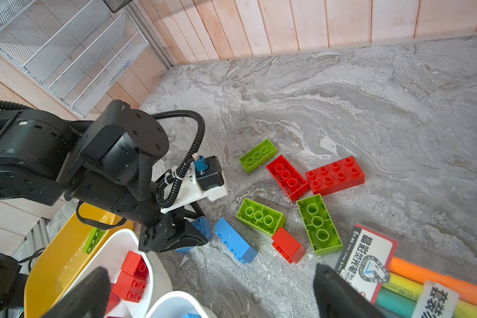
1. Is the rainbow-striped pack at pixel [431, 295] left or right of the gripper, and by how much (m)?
0.199 m right
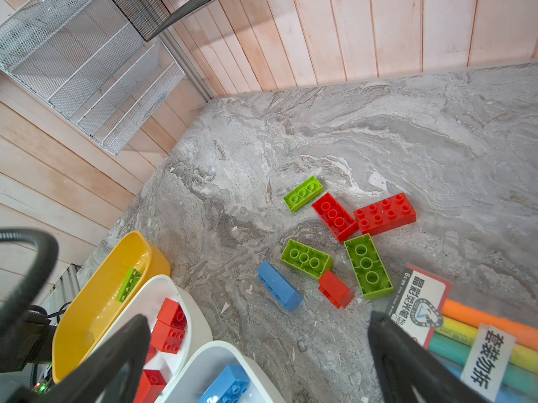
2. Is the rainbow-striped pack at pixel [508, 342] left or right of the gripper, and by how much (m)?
0.204 m right
